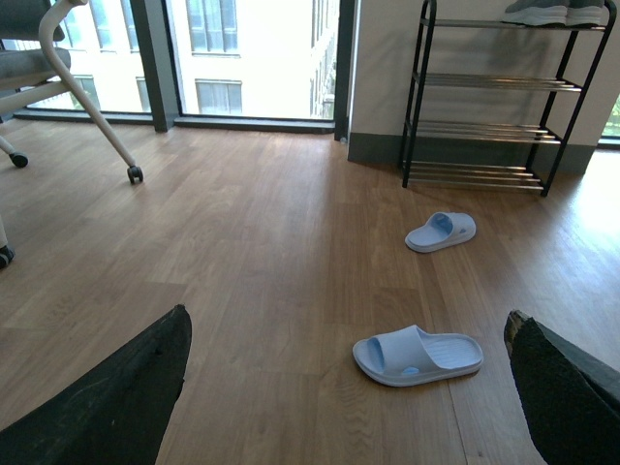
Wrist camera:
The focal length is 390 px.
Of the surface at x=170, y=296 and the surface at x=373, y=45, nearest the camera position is the surface at x=170, y=296.
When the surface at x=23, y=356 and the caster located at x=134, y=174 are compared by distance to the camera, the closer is the surface at x=23, y=356.
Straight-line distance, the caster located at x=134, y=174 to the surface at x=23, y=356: 0.74 m.
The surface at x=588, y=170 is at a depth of 1.38 m.
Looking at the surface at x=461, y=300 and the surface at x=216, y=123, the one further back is the surface at x=216, y=123.
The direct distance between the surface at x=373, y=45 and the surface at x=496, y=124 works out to 0.51 m.
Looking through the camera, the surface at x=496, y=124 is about 1.35 m away.
